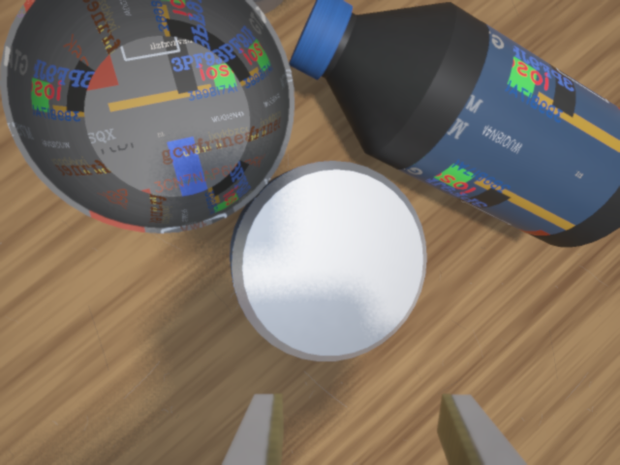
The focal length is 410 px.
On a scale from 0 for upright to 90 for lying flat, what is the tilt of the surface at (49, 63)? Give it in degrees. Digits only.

16

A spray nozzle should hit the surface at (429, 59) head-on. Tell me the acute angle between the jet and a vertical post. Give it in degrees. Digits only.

34

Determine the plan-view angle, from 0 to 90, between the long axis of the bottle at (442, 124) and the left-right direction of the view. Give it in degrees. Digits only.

23

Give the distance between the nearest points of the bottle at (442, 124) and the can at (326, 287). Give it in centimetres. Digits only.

0.5

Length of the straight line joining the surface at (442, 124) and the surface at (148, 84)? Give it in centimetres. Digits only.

12.0

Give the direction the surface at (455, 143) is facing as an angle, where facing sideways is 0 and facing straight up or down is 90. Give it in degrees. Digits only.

47

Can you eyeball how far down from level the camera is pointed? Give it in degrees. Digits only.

76

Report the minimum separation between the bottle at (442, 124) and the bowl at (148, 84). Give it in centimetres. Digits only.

0.5

